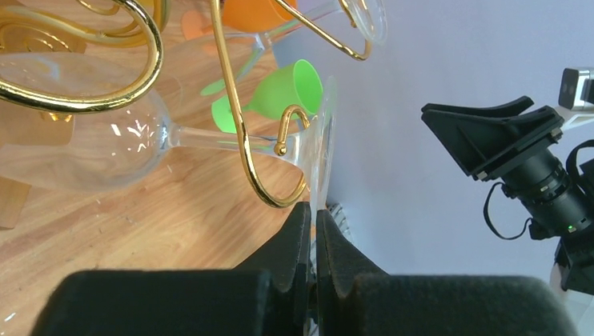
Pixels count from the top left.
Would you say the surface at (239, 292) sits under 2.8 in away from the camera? Yes.
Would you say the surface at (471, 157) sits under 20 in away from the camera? Yes.
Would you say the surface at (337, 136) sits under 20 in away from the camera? No.
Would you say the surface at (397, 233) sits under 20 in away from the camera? No.
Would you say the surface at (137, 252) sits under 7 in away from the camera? No.
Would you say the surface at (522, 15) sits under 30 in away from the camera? Yes.
